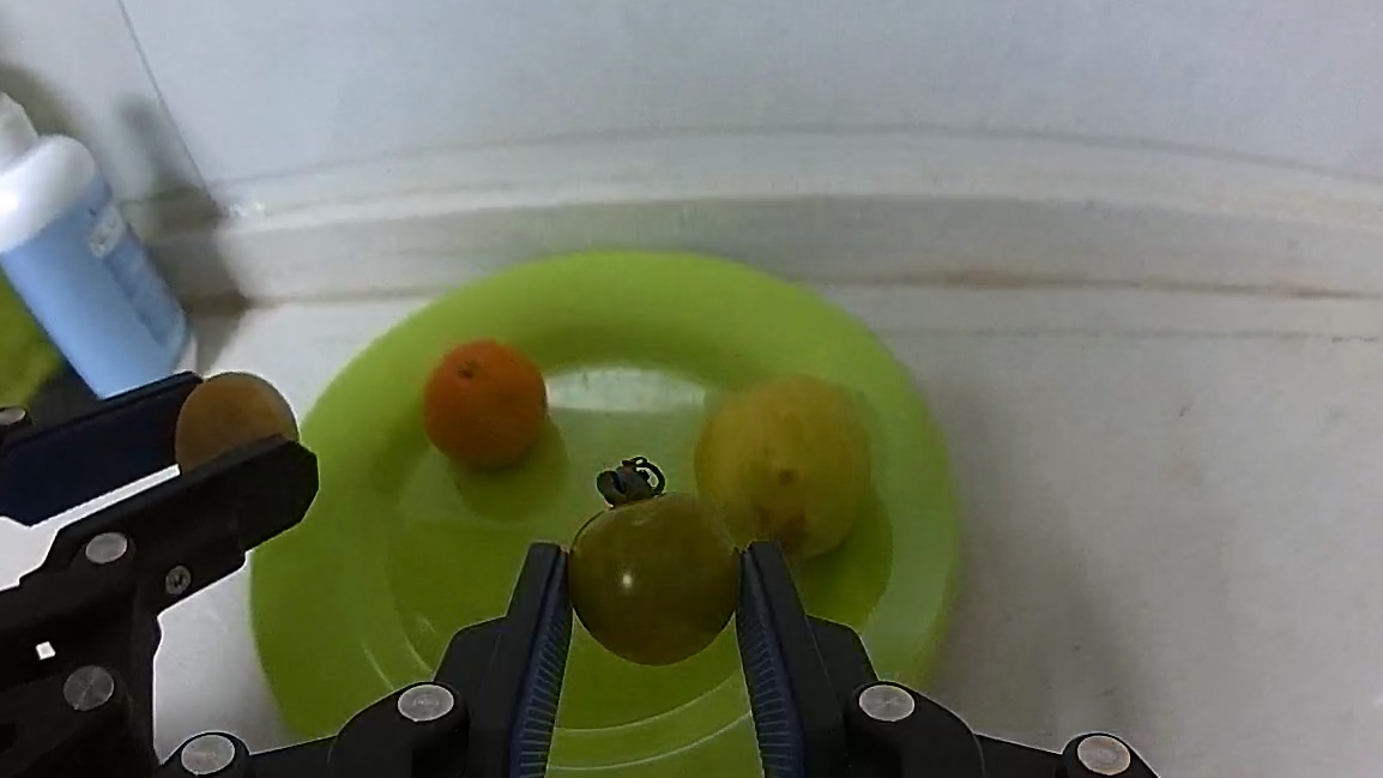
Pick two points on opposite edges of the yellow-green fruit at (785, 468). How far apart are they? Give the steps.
True span ≈ 4.7 cm
Opposite edges: (695, 468), (873, 468)
Apparent span = 873 - 695 = 178 px
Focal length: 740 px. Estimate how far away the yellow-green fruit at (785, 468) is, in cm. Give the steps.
Distance from the camera = focal length * true span / apparent span = 740 * 4.7 / 178 = 19.5 cm
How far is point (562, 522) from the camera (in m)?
0.228
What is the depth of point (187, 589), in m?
0.097
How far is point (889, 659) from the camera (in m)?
0.172
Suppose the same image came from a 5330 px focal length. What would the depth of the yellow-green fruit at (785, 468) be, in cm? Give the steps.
Distance from the camera = focal length * true span / apparent span = 5330 * 4.7 / 178 = 140.7 cm
